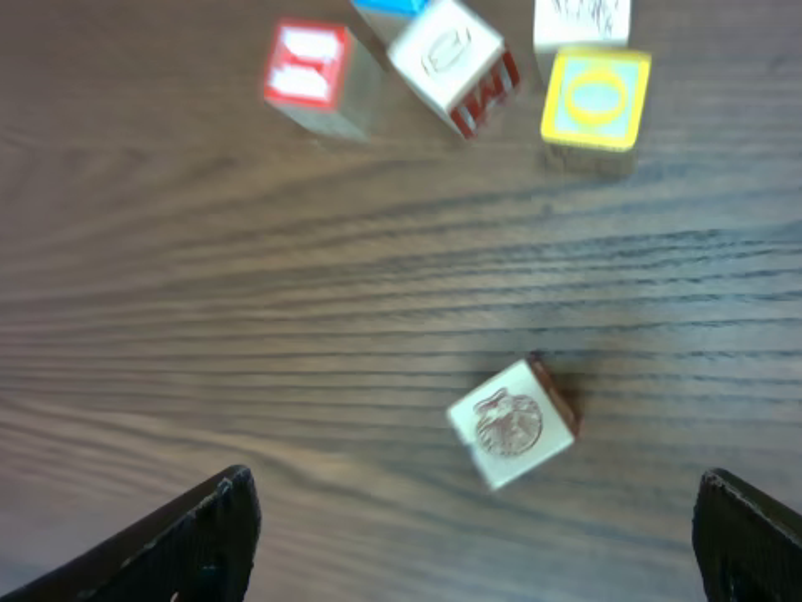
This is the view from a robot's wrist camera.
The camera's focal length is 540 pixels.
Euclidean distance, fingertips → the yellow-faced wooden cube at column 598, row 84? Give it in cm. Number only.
13.1
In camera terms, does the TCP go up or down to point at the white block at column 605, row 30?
up
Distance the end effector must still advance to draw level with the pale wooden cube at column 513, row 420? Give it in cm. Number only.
6.4
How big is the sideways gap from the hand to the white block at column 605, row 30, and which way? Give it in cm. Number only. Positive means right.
4.1
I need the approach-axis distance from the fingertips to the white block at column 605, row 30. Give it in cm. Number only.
11.7
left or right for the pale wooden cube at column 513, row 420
right
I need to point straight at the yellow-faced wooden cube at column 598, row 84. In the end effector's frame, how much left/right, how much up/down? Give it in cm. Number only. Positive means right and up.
[3.9, 6.2]
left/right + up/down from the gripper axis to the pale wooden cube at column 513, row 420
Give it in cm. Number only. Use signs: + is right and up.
[1.2, -3.2]
